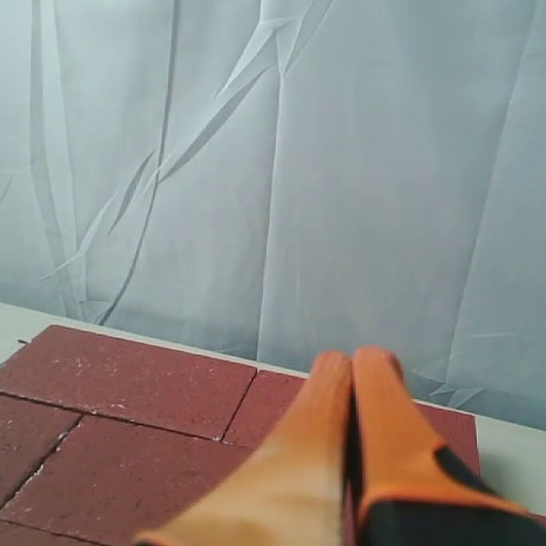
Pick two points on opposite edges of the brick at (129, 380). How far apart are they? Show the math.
Real span ≈ 23.2 cm
Opposite edges: (14, 355), (238, 404)
Apparent span = √((238 - 14)² + (404 - 355)²) = 229 px
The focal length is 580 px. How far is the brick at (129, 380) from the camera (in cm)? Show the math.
Depth = focal length × real span / apparent span = 580 × 23.2 / 229 = 58.8 cm
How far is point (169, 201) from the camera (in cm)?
71.7
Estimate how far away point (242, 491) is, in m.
0.069
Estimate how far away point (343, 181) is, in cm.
65.9
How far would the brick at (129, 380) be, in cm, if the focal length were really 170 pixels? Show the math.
Depth = focal length × real span / apparent span = 170 × 23.2 / 229 = 17.2 cm
